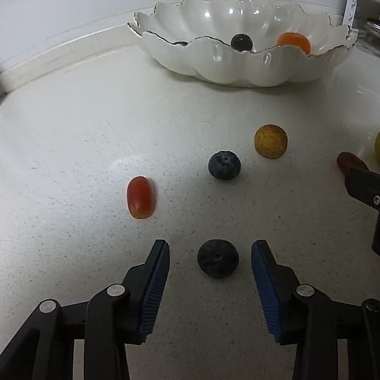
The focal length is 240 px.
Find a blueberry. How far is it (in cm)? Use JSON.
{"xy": [217, 258], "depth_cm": 12.3}
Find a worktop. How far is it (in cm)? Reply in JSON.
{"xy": [57, 154], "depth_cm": 19.4}
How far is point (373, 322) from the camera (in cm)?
5.5
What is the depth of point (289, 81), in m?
0.217
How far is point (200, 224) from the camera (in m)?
0.150
